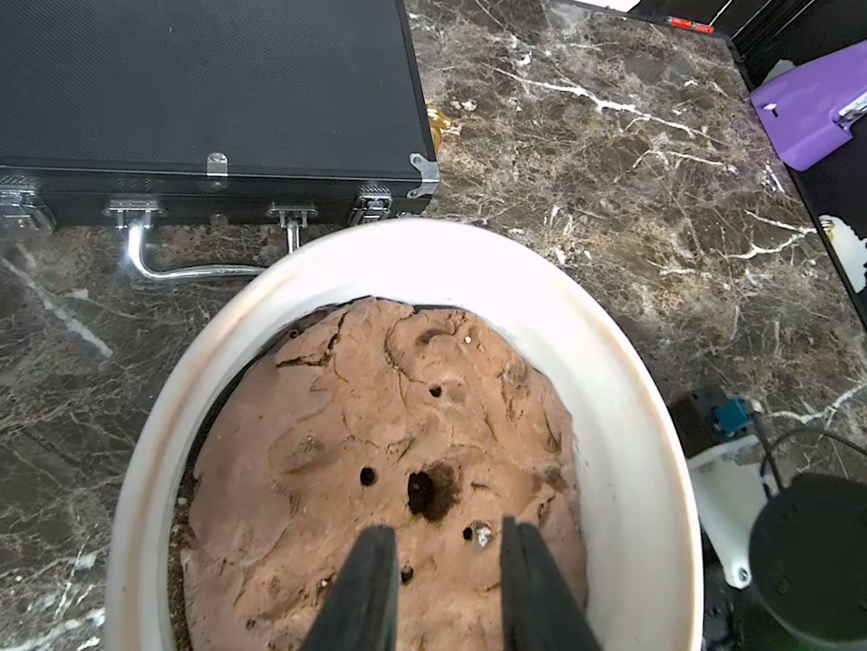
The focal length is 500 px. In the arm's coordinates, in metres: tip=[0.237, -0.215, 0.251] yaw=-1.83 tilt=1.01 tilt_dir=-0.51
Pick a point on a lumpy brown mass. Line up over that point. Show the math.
Lumpy brown mass: pixel (394, 422)
Going straight down, the gripper lands at: (336, 548)
Error right in the image ≈ 0.021 m
Error up in the image ≈ 0.046 m
Image right, in the arm's axes = (cos(yaw), sin(yaw)) = (cos(-1.83), sin(-1.83)) = (-0.256, -0.967)
Image up, in the arm's axes = (-sin(yaw), cos(yaw)) = (0.967, -0.256)
Move = error right × image right + error up × image up = 0.021 × (-0.256, -0.967) + 0.046 × (0.967, -0.256) = (0.039, -0.032) m
New position = tip + move = (0.237, -0.215) + (0.039, -0.032) = (0.276, -0.247) m
Distance to move = √(0.039² + (-0.032)²) = 0.050 m
Lined up before the move (within 0.02 m)? 0.050 ≥ 0.02, so no
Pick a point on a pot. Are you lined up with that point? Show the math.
Pot: pixel (413, 262)
Going straight down, the gripper lands at: (336, 548)
Error right in the image ≈ 0.019 m
Error up in the image ≈ 0.105 m
Image right, in the arm's axes = (cos(yaw), sin(yaw)) = (cos(-1.83), sin(-1.83)) = (-0.256, -0.967)
Image up, in the arm's axes = (-sin(yaw), cos(yaw)) = (0.967, -0.256)
Move = error right × image right + error up × image up = 0.019 × (-0.256, -0.967) + 0.105 × (0.967, -0.256) = (0.097, -0.045) m
New position = tip + move = (0.237, -0.215) + (0.097, -0.045) = (0.334, -0.260) m
Distance to move = √(0.097² + (-0.045)²) = 0.107 m
Lined up (within 0.02 m)? 0.107 ≥ 0.02, so no
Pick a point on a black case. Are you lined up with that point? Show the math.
Black case: pixel (182, 70)
Going straight down, the gripper lands at: (336, 548)
Error right in the image ≈ -0.114 m
Error up in the image ≈ 0.253 m
Image right, in the arm's axes = (cos(yaw), sin(yaw)) = (cos(-1.83), sin(-1.83)) = (-0.256, -0.967)
Image up, in the arm's axes = (-sin(yaw), cos(yaw)) = (0.967, -0.256)
Move = error right × image right + error up × image up = -0.114 × (-0.256, -0.967) + 0.253 × (0.967, -0.256) = (0.274, 0.045) m
New position = tip + move = (0.237, -0.215) + (0.274, 0.045) = (0.511, -0.170) m
Distance to move = √(0.274² + 0.045²) = 0.278 m
Lined up (within 0.02 m)? 0.278 ≥ 0.02, so no
